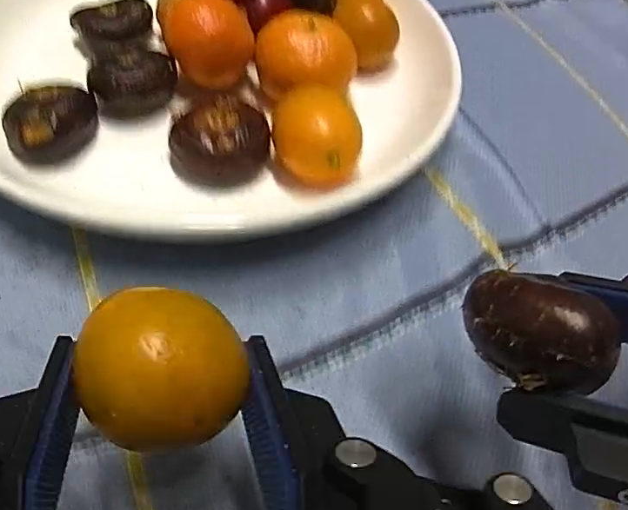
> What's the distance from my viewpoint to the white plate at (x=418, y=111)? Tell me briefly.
It's roughly 23.6 cm from the lens.
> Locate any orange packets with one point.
The camera can't see the orange packets from here.
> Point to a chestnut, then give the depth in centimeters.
(x=542, y=333), 10.4 cm
